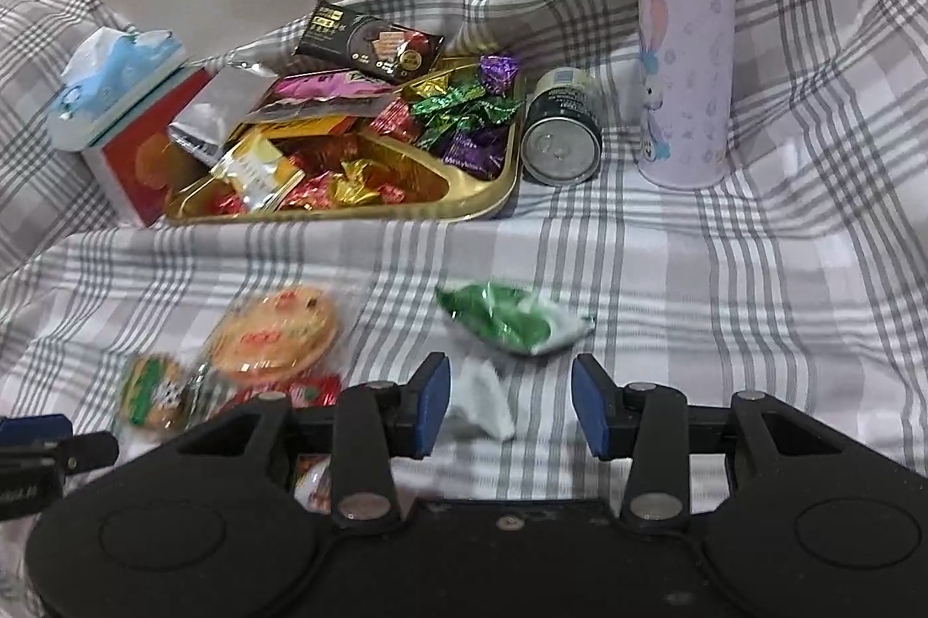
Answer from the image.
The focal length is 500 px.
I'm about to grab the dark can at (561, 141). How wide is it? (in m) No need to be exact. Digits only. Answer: 0.05
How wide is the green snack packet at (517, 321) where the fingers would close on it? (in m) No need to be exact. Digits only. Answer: 0.03
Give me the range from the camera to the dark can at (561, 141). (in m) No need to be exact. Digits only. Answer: 0.33
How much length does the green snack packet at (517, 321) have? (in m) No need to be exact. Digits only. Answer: 0.07
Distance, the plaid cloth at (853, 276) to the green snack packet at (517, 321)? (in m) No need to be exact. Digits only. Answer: 0.20
